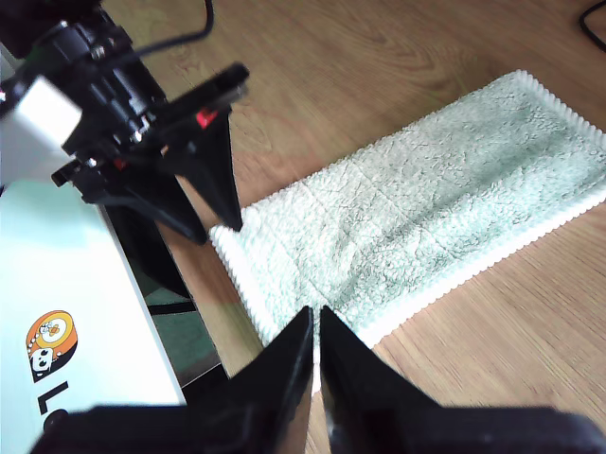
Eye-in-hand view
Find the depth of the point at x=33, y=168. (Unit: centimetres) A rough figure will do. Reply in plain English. Along the camera's viewing axis, the point at x=33, y=168 is 22 centimetres out.
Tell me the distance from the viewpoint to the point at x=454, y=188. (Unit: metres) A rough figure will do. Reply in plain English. The point at x=454, y=188 lies at roughly 0.31 metres from the camera.
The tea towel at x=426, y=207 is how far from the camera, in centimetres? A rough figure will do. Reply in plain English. The distance from the camera to the tea towel at x=426, y=207 is 31 centimetres.
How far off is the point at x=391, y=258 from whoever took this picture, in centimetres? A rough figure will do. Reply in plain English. In this image, the depth of the point at x=391, y=258 is roughly 29 centimetres.
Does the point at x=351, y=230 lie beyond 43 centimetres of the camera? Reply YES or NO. NO
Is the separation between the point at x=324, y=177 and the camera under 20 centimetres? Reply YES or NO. NO
